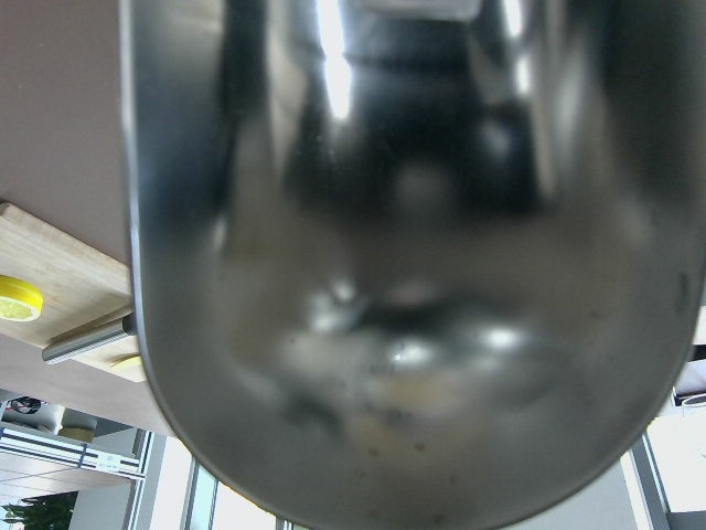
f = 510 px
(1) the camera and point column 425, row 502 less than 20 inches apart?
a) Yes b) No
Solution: a)
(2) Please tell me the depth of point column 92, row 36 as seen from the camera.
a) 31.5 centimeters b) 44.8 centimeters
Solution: a)
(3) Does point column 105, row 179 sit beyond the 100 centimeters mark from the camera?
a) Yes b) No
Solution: b)
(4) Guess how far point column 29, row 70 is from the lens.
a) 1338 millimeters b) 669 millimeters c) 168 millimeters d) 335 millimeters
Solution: d)
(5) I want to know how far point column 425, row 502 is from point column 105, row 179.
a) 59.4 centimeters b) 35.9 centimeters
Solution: b)
